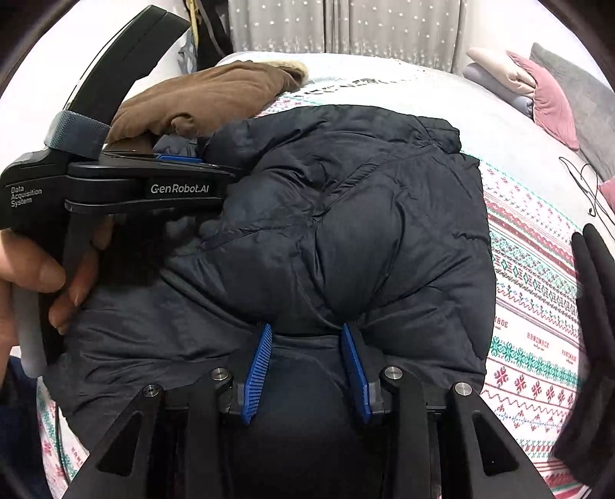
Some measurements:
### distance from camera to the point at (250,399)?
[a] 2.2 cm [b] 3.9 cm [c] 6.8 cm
[c]

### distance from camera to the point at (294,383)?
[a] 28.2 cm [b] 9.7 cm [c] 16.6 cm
[b]

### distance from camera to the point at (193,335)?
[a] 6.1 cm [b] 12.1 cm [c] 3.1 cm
[b]

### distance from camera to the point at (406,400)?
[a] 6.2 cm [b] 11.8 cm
[a]

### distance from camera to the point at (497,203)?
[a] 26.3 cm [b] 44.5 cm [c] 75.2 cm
[a]

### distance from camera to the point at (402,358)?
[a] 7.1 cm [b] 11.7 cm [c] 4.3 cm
[b]

